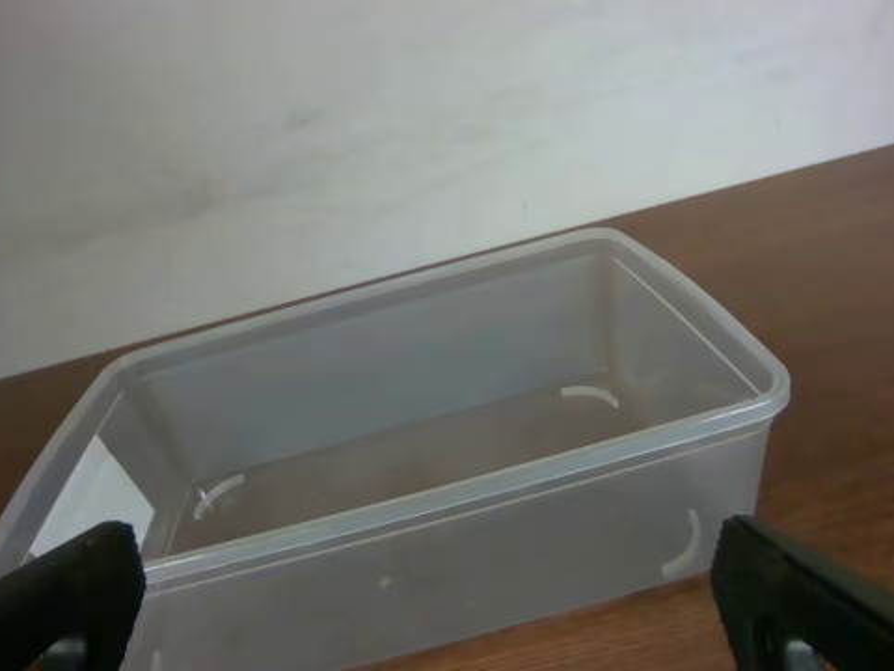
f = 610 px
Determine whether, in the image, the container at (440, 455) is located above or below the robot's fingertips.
above
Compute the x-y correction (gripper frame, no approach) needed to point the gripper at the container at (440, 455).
right by 0.5 centimetres / down by 15.9 centimetres
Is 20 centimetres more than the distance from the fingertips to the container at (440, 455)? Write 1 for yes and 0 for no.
0
